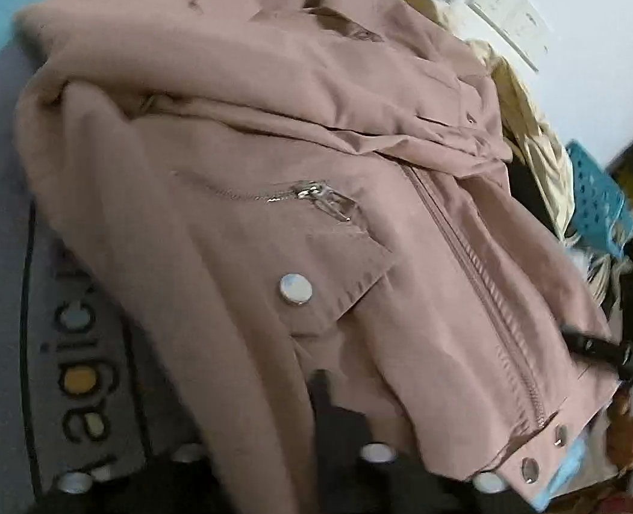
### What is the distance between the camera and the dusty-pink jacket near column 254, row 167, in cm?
18.4

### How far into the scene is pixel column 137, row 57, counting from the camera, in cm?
14.6

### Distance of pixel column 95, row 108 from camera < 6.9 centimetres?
No

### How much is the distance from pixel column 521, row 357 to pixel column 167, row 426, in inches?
8.0

